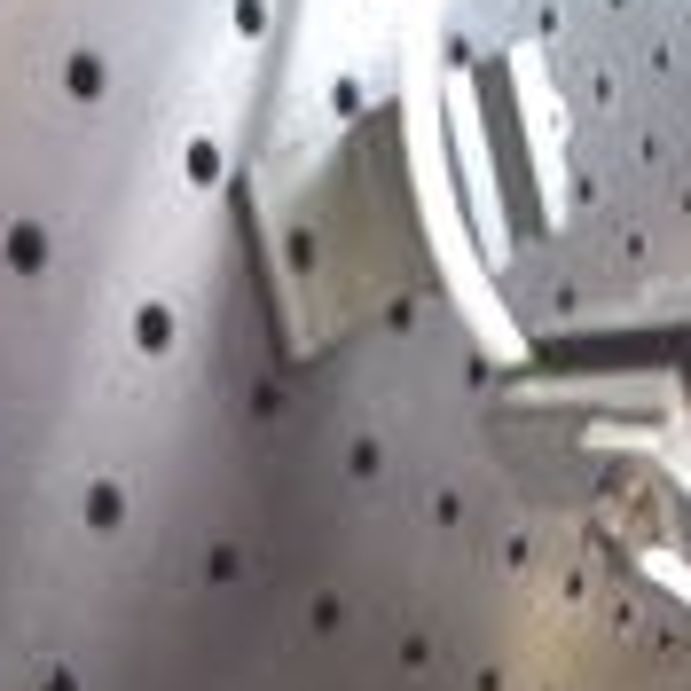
Of point (302,569) and point (514,655), the more remote from the camera is point (514,655).
As far as I can tell, the fixture at (365,215) is 162 millimetres from the camera.
Measured from the camera, the farther of point (278,263) and point (616,3) is point (616,3).
Of point (404,616) and point (160,3), the one sitting further away is point (404,616).
As far as I can tell, point (270,200) is 148 millimetres from the camera.
Measured point to point, point (302,569) and point (270,200) are 53 millimetres apart.
Measured in 3D, the distance from point (514,655) to the fixture at (365,215) is 89 millimetres.
